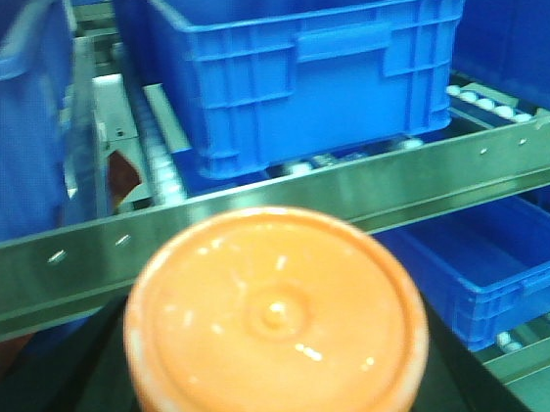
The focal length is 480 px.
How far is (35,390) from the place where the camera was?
0.07 meters

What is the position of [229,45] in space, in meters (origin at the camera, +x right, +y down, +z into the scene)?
(-0.046, -0.161, 0.477)

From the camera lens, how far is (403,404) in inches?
2.91

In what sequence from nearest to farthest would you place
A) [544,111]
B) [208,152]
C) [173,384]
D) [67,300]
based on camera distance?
[173,384], [67,300], [208,152], [544,111]

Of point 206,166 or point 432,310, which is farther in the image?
point 206,166

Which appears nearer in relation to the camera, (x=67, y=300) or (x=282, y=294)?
(x=282, y=294)

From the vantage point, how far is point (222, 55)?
48.1 centimetres

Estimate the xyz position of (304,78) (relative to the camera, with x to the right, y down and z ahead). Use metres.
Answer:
(0.032, -0.138, 0.517)

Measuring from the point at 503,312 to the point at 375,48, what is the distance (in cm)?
61.4

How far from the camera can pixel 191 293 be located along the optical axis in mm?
87

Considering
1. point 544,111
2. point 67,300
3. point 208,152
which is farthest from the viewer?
point 544,111

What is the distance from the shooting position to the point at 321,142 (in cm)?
57.0

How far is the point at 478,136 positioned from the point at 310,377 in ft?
1.84

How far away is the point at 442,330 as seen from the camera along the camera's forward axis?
3.61 inches

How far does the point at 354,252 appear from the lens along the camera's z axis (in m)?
0.09

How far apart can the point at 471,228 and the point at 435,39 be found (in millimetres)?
721

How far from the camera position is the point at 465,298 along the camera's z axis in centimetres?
89.8

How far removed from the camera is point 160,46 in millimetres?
650

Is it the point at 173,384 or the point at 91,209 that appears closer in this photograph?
the point at 173,384

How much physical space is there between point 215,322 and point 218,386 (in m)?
0.01

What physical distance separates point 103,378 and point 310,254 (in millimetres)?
44

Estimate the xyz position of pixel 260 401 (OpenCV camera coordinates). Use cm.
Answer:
(-0.2, 2.9, 7.3)

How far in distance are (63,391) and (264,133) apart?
47.9 cm
